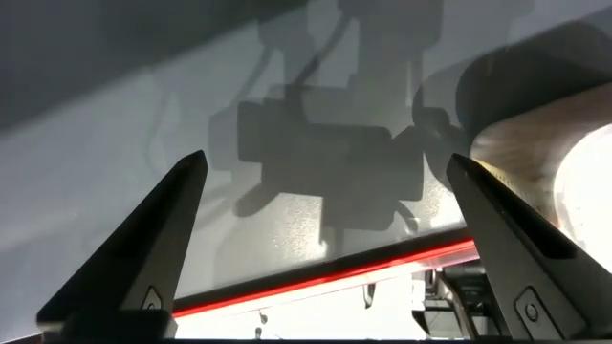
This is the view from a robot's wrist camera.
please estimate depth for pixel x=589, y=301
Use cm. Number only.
6.8
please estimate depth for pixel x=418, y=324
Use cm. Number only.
96.7
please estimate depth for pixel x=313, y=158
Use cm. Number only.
17.5
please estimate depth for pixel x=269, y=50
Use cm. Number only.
16.7
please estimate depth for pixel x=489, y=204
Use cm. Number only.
9.9
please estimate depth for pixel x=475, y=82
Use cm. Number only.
15.3
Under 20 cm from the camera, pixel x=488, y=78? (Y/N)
Y
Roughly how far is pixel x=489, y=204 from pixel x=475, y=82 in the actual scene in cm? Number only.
8.1
